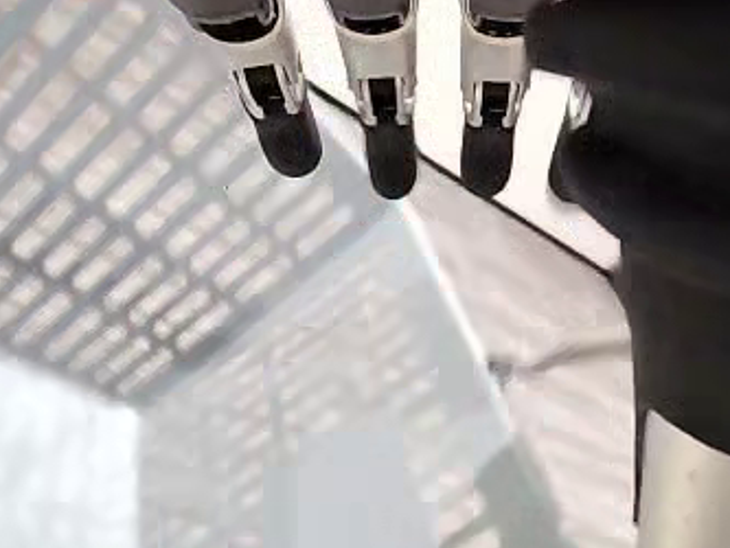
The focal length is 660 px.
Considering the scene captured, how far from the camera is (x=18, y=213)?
292 millimetres

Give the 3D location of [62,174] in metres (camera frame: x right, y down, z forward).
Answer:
(-0.116, -0.037, 0.284)

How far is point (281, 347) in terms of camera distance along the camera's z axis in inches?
12.81

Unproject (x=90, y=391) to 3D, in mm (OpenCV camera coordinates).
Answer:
(-131, 58, 340)

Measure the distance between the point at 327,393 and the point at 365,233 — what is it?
8.2 cm

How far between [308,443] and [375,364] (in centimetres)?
4.5

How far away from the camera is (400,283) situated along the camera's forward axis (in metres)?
0.295

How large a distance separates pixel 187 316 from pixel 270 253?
0.052m

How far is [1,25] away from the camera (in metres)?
0.251

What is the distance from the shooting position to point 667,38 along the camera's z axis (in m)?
0.052

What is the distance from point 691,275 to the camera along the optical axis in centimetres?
5.9

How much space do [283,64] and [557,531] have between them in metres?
0.149

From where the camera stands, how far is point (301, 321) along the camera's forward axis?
0.325 m

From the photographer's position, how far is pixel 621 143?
63 mm

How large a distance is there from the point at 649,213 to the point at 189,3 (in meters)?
0.081

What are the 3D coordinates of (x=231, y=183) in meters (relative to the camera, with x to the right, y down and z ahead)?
(-0.056, -0.038, 0.303)

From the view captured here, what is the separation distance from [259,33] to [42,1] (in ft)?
0.479

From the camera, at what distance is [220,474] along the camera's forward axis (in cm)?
30.3
